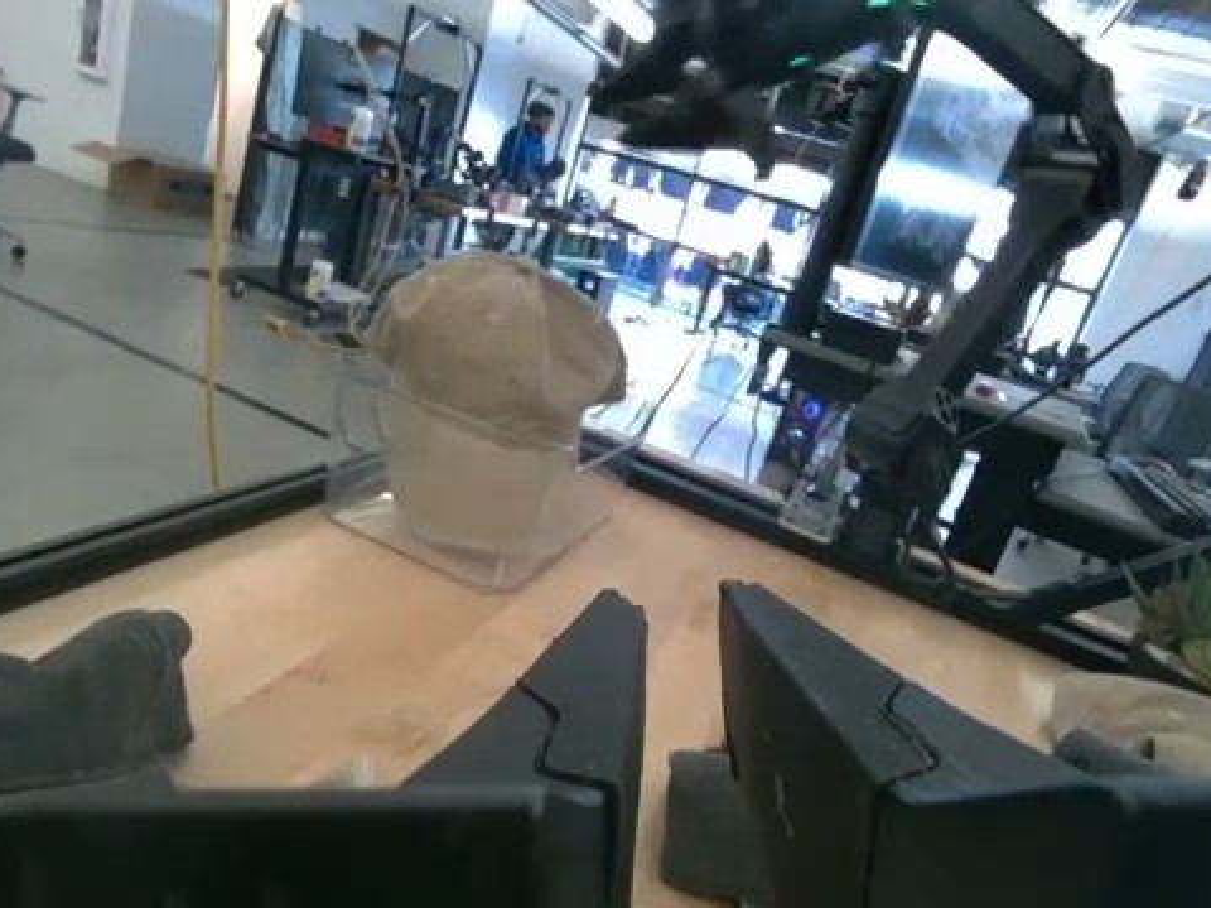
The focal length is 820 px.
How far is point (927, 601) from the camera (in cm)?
72.3
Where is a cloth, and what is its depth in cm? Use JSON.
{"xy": [1189, 732], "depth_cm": 51.9}
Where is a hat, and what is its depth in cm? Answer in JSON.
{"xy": [495, 341], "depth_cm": 53.9}
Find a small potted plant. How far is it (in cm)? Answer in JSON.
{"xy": [1194, 651], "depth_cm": 60.2}
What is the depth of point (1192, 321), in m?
4.757
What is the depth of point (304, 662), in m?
0.396
